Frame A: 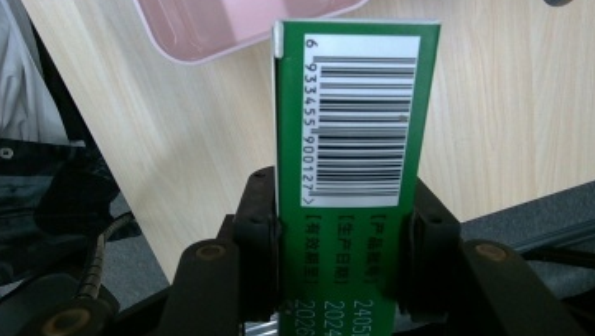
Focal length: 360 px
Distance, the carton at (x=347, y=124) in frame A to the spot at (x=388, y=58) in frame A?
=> around 1.5 centimetres
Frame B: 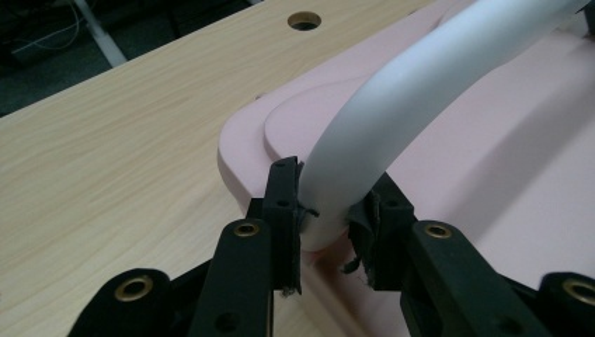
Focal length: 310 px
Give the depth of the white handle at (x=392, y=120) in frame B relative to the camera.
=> around 6.7 centimetres
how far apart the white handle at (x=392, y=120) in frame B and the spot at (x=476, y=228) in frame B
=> around 6.1 centimetres
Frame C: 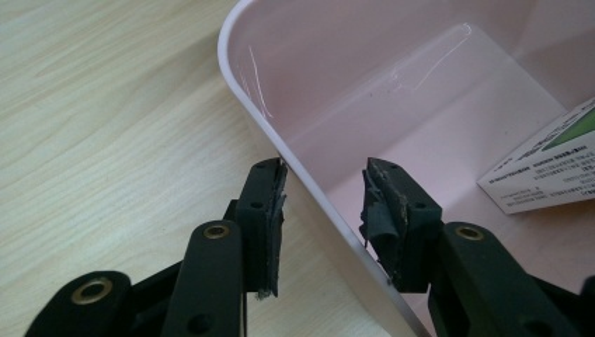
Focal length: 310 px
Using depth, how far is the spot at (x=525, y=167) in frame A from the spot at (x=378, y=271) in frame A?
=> around 44.0 centimetres
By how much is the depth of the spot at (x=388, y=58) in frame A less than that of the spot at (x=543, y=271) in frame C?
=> 12.3 centimetres
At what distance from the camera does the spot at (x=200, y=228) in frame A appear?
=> around 42.0 centimetres
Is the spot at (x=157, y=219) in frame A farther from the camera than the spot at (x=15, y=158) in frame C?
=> yes
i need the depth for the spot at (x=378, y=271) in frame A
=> around 8.4 centimetres
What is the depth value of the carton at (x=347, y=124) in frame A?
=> around 7.2 centimetres
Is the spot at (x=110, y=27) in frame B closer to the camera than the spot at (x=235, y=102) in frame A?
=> no
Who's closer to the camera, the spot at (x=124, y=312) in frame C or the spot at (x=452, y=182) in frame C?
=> the spot at (x=124, y=312) in frame C
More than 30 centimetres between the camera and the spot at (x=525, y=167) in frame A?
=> yes
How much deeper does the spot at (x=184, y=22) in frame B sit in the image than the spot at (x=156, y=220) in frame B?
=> around 123.9 centimetres
